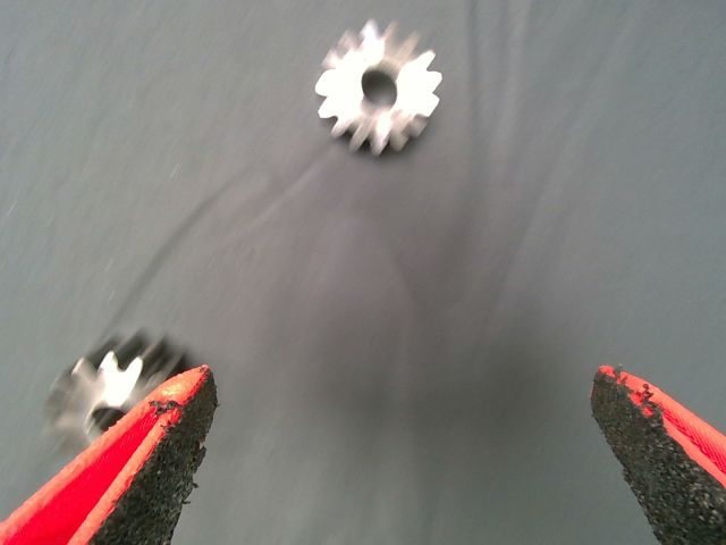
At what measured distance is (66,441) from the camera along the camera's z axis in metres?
0.194

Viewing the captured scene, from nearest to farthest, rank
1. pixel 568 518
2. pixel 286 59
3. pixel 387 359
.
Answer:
1. pixel 286 59
2. pixel 387 359
3. pixel 568 518

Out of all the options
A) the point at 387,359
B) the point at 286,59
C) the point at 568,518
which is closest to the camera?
the point at 286,59

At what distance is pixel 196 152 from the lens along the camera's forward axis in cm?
17.9

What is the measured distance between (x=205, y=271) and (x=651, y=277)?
8.01 inches

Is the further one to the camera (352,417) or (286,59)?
(352,417)

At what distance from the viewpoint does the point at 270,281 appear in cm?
19.3

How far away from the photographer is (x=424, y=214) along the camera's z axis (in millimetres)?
192

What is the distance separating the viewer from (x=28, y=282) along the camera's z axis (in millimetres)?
180

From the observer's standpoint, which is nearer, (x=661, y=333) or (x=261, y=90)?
(x=261, y=90)

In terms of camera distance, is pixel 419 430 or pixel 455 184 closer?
pixel 455 184

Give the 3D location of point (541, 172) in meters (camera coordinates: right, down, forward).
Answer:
(0.076, -0.042, 0.191)

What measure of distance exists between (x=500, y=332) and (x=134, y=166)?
0.574 ft

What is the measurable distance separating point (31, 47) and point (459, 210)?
0.592 ft

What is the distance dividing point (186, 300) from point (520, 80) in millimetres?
172

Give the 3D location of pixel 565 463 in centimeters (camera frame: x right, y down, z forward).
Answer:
(9.9, 10.0, 21.8)

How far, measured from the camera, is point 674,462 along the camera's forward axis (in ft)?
0.238

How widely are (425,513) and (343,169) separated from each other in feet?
0.572

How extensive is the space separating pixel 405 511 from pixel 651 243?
175 millimetres

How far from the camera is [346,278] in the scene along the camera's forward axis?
19.5 centimetres

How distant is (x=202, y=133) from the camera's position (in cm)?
17.8

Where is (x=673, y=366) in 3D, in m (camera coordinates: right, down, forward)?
(0.148, 0.049, 0.210)

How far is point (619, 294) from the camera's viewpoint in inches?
7.97
